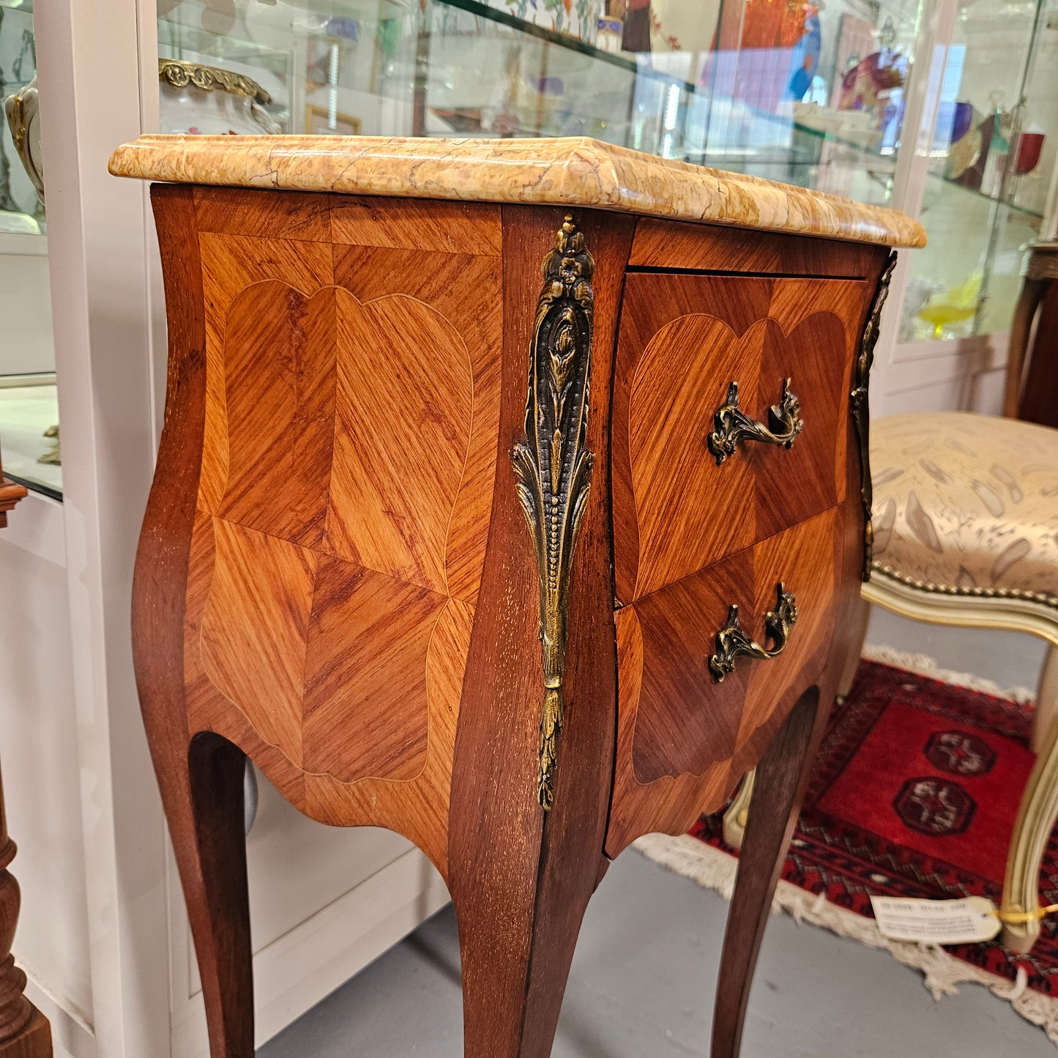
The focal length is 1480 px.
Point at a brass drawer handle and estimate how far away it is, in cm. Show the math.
Location: (748, 646)
Opposite edges: (709, 668), (796, 603)
Apparent span = √((796 - 709)² + (668 - 603)²) = 109 px
True span ≈ 5.8 cm
Distance = focal length · true span / apparent span = 1480 · 5.8 / 109 = 78.8 cm
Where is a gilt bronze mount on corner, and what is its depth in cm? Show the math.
Location: (558, 463)
Opposite edges: (545, 810), (566, 217)
Apparent span = √((566 - 545)² + (810 - 217)²) = 593 px
True span ≈ 25.7 cm
Distance = focal length · true span / apparent span = 1480 · 25.7 / 593 = 64.1 cm
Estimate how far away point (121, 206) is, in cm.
83.5
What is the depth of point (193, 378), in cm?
78.3
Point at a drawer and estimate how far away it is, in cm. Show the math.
Location: (686, 689)
Opposite edges: (606, 851), (835, 508)
Apparent span = √((835 - 606)² + (851 - 508)²) = 412 px
True span ≈ 22.0 cm
Distance = focal length · true span / apparent span = 1480 · 22.0 / 412 = 79.0 cm
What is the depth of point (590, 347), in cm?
63.9
